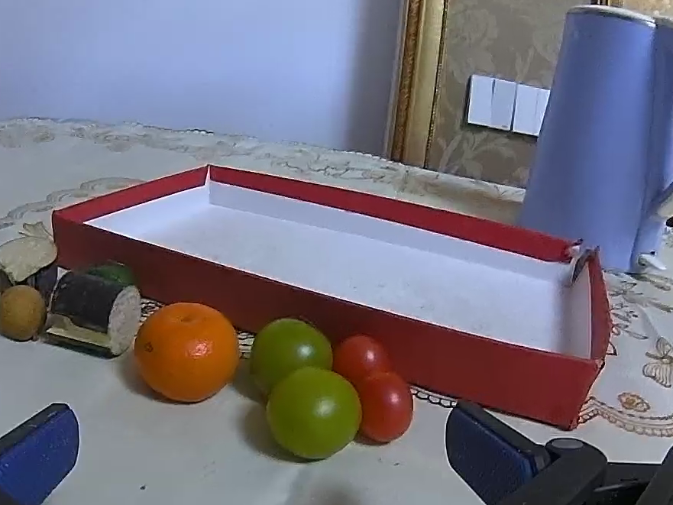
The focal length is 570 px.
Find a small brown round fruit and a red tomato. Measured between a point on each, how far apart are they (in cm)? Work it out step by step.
Small brown round fruit: pixel (21, 305), depth ≈ 25.9 cm
Red tomato: pixel (386, 399), depth ≈ 21.0 cm
Gap in the image plane ≈ 16.6 cm
Depth gap = 25.9 - 21.0 = 4.9 cm
Straight-line distance = √(gap in the image plane² + depth gap²) = √(16.6² + 4.9²) = 17.3 cm
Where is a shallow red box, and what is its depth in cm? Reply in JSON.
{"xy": [480, 312], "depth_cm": 33.2}
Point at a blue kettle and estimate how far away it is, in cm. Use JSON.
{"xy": [603, 185], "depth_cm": 42.7}
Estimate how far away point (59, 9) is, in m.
1.07
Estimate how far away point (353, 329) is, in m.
0.26
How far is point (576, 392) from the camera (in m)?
0.22
